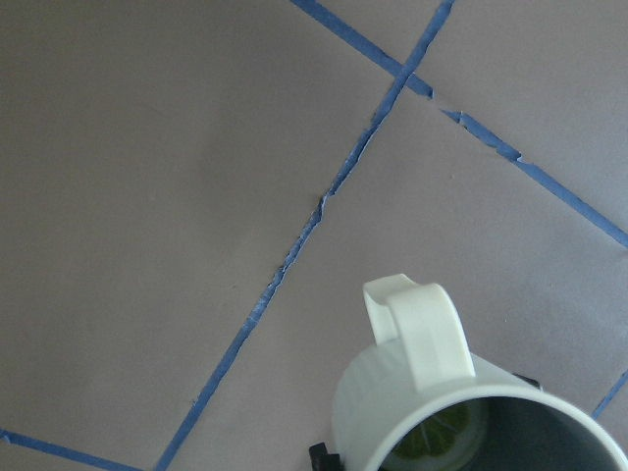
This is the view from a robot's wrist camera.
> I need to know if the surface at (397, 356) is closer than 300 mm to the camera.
yes
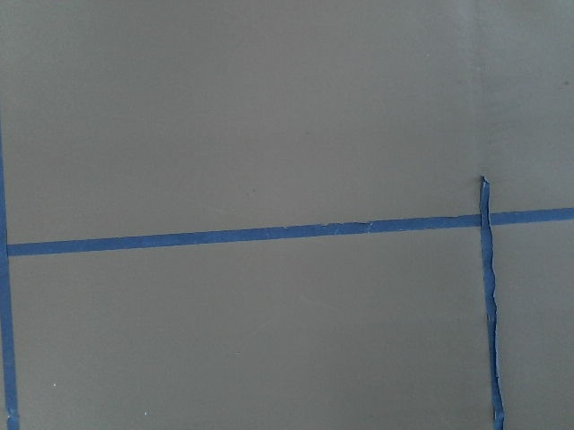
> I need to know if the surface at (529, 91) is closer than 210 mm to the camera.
no
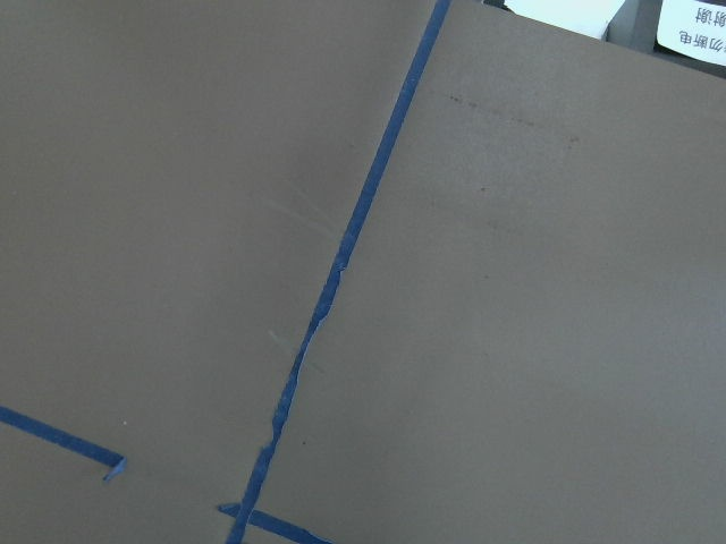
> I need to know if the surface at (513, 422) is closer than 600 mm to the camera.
yes
